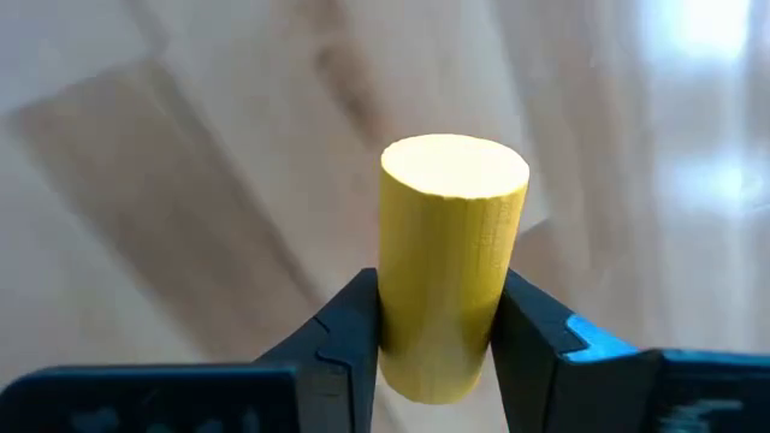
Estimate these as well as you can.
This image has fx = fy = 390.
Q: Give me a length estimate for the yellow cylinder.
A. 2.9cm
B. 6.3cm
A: B
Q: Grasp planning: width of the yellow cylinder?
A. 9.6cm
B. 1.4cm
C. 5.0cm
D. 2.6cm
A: D
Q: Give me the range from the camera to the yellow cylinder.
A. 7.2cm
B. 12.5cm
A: A
